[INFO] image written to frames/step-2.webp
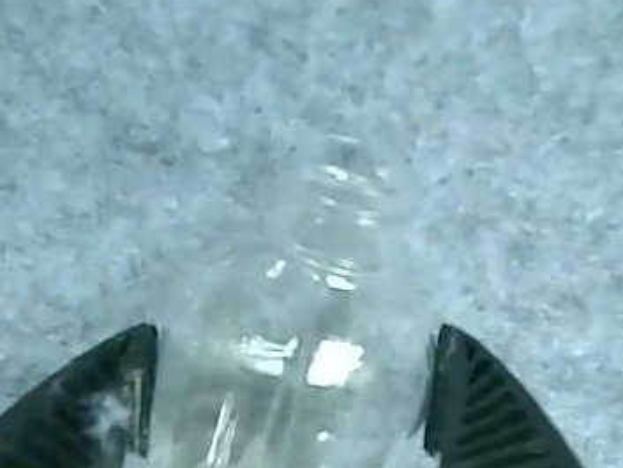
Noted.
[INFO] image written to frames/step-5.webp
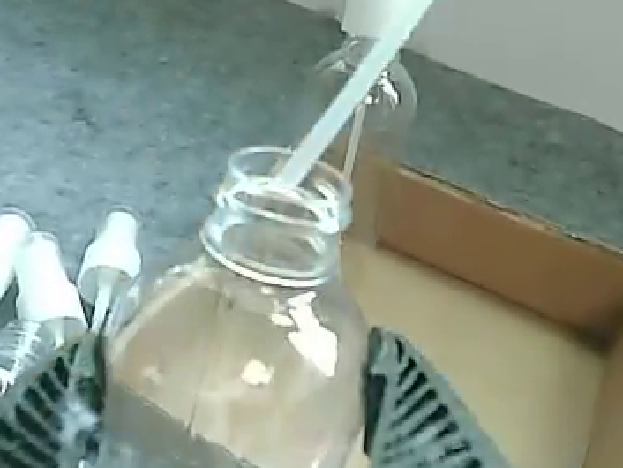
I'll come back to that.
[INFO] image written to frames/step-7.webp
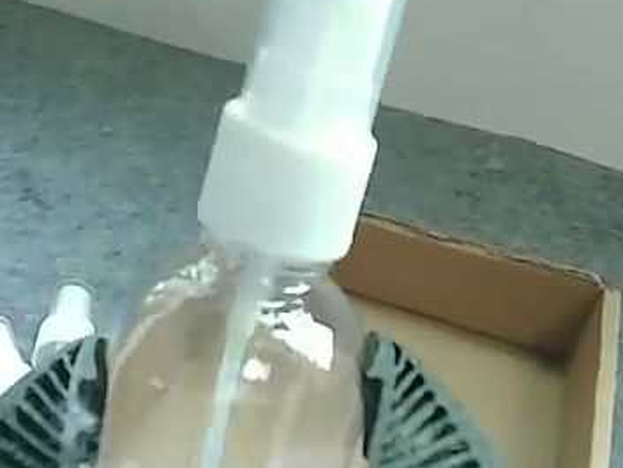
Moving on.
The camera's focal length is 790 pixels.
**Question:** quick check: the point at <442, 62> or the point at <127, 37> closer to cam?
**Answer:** Looks like the point at <442, 62>.

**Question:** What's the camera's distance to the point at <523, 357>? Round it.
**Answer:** Estimated at 33 cm.

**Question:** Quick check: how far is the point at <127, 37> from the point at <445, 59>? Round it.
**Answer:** Around 22 cm.

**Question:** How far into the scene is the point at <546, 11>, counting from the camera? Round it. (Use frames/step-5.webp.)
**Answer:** The point at <546, 11> sits about 45 cm away.

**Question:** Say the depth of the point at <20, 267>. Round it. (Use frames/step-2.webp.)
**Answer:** Its depth is about 14 cm.

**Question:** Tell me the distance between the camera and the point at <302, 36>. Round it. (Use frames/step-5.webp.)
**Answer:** Its depth is about 49 cm.

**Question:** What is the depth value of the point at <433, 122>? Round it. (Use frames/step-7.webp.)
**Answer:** Estimated at 49 cm.

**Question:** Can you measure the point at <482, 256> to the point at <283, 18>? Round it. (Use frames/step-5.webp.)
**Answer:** ~24 cm

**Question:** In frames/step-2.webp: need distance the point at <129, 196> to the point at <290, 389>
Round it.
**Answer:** I'd say 4 cm.

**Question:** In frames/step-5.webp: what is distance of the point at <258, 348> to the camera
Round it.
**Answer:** About 12 cm from the camera.

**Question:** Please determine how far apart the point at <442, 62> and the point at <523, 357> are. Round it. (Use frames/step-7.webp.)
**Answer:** Roughly 20 cm in a straight line.

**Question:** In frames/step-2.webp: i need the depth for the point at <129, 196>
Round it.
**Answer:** Close to 13 cm.

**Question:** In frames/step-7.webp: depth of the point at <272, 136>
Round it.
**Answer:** Maybe 11 cm.

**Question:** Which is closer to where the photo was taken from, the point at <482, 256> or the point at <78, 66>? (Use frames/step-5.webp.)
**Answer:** the point at <482, 256>

